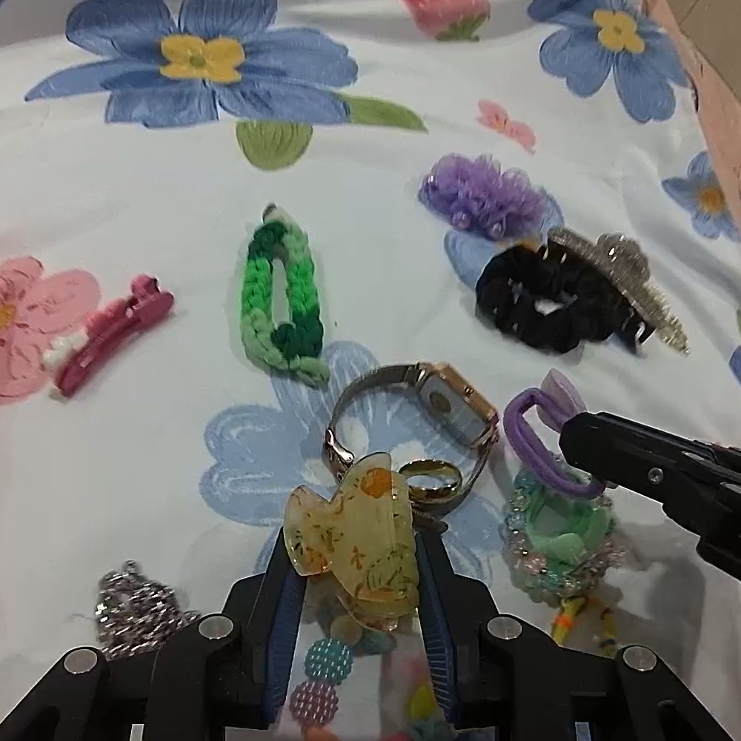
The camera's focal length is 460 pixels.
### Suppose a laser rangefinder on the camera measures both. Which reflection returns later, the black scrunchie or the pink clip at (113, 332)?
the black scrunchie

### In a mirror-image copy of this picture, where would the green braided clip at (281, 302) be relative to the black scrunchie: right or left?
right

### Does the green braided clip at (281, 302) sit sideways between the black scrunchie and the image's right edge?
no

